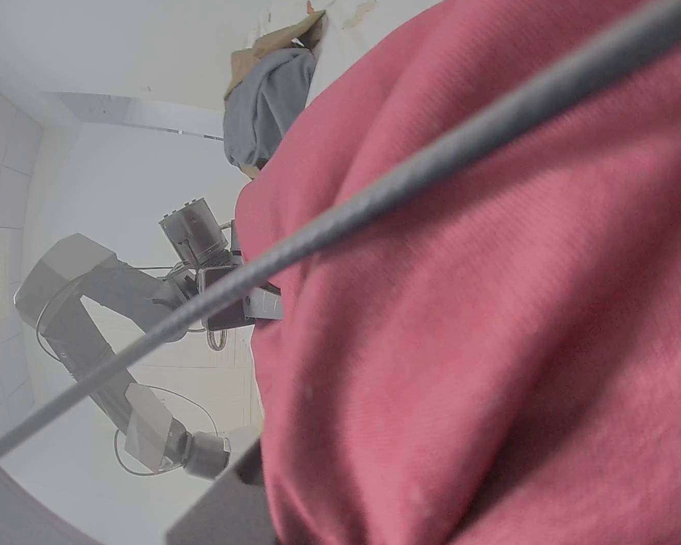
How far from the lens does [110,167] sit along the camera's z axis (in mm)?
2259

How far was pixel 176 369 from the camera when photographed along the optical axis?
231.8 centimetres

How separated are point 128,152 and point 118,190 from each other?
1.899ft

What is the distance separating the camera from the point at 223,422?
2390 mm

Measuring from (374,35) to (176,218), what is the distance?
11.74 inches

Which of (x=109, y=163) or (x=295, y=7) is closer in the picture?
(x=295, y=7)

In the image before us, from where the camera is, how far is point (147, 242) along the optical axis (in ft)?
7.51

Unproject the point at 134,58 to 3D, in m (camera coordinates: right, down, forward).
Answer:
(-1.299, -1.292, 1.082)

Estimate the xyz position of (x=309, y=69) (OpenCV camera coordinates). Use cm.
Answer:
(-5.8, -37.0, 40.8)

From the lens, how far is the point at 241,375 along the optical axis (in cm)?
257.8

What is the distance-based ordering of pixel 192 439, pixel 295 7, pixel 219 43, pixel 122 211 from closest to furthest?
pixel 192 439 → pixel 295 7 → pixel 219 43 → pixel 122 211

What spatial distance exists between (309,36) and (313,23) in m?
0.03

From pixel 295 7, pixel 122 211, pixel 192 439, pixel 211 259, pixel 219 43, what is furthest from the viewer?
pixel 122 211

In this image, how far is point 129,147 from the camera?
2.45m

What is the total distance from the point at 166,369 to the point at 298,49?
282.8cm

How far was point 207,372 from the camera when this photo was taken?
243.8cm

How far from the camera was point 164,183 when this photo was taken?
258.0 centimetres

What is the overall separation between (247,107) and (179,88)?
5.545 ft

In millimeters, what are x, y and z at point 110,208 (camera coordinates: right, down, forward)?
(-2371, -612, 2168)

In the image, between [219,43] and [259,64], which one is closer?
[259,64]

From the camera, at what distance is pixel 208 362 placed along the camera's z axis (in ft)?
8.08

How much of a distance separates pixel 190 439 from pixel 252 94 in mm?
633
